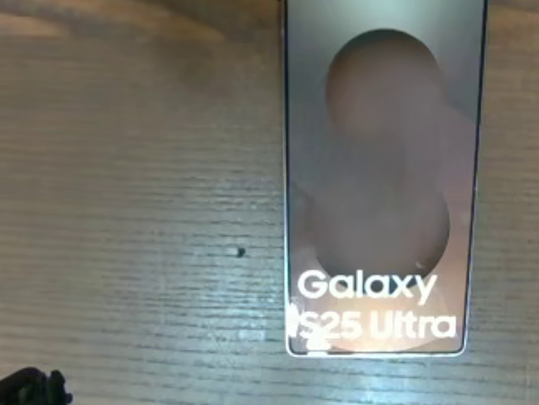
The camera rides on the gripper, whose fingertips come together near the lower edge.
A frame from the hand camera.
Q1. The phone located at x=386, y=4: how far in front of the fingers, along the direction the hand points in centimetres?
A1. roughly 14.2 centimetres

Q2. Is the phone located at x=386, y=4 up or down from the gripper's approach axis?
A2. up

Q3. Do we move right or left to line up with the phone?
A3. right

